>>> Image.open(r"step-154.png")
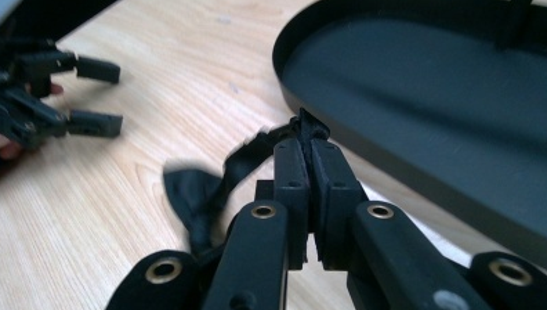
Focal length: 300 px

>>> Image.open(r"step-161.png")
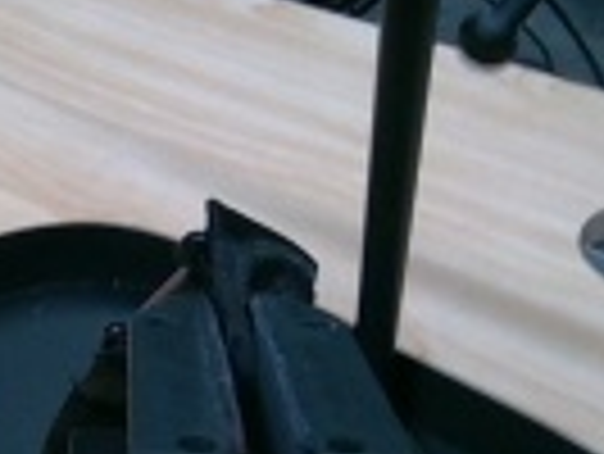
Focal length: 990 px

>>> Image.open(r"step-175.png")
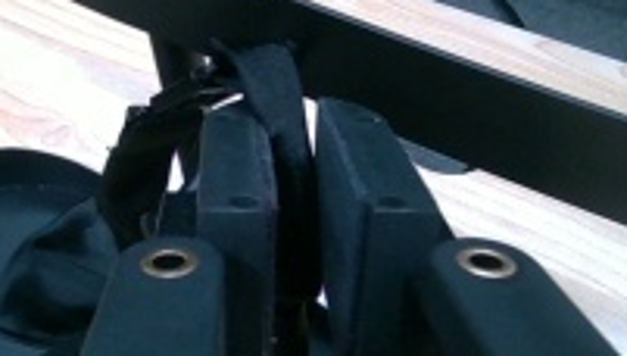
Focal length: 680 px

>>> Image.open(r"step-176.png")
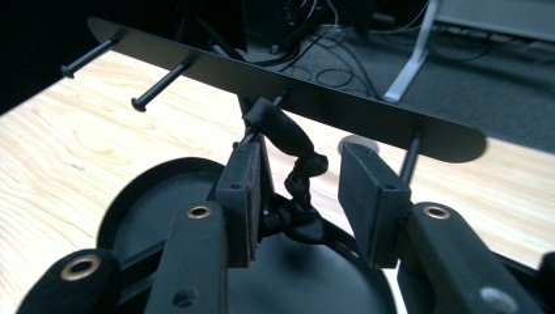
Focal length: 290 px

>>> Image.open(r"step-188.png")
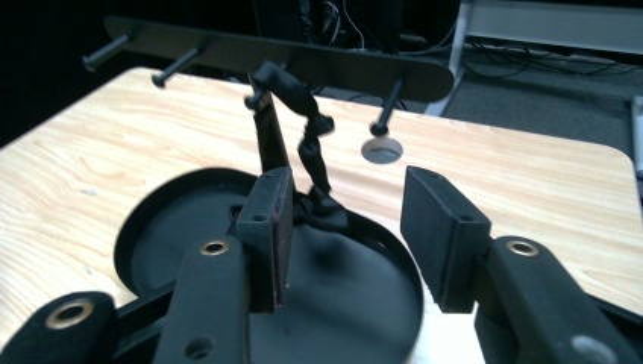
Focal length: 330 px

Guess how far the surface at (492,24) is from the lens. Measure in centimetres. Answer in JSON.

{"result_cm": 133.4}

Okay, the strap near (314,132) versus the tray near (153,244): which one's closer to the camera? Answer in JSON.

{"result": "strap"}

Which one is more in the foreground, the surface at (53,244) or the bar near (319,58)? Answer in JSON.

{"result": "bar near (319,58)"}

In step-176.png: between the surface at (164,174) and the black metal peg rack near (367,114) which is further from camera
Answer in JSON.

{"result": "surface at (164,174)"}

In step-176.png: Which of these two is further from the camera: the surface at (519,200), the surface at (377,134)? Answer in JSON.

{"result": "surface at (519,200)"}

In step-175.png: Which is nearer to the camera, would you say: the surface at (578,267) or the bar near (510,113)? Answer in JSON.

{"result": "bar near (510,113)"}

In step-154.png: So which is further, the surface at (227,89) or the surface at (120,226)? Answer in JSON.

{"result": "surface at (227,89)"}

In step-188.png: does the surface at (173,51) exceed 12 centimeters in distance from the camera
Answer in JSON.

{"result": true}

